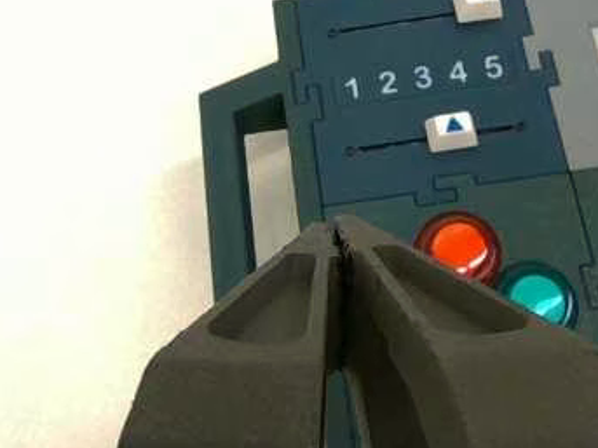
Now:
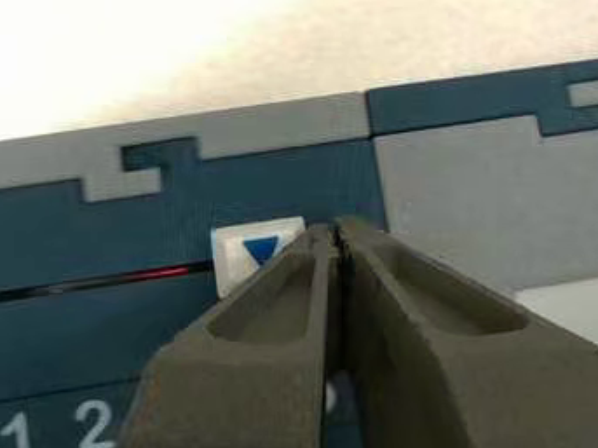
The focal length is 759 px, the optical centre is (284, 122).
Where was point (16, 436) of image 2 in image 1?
[352, 86]
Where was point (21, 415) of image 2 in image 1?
[354, 78]
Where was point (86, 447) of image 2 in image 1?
[385, 91]
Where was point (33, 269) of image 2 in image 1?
[356, 20]
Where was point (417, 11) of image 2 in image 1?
out of view
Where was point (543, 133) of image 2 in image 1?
out of view
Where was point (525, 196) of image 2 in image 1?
out of view
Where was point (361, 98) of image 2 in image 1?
out of view
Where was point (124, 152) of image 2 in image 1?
out of view
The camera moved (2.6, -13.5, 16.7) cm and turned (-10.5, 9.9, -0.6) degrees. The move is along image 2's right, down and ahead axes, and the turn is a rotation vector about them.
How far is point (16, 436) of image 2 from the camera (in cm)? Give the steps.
In image 1: (352, 86)
Lens distortion: small
Without the rotation = (352, 86) rotated by (10.5, -9.9, 0.6) degrees = (221, -56)
Shift in y = -56 - 436 = -492 px
Pixels from centre = -56 - 122 = -178 px
Depth = (focal length × move down - pixels from centre × move ahead) / shift = (759 × (-13.5) - (-178) × 16.7) / (-492) = (-10246.5 - (-2972.6)) / (-492) = -7273.9 / (-492) = 14.8 cm
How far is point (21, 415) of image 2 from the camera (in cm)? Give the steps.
In image 1: (354, 78)
Lens distortion: small
Without the rotation = (354, 78) rotated by (10.5, -9.9, 0.6) degrees = (223, -65)
Shift in y = -65 - 415 = -480 px
Pixels from centre = -65 - 122 = -187 px
Depth = (focal length × move down - pixels from centre × move ahead) / shift = (759 × (-13.5) - (-187) × 16.7) / (-480) = (-10246.5 - (-3122.9)) / (-480) = -7123.6 / (-480) = 14.8 cm
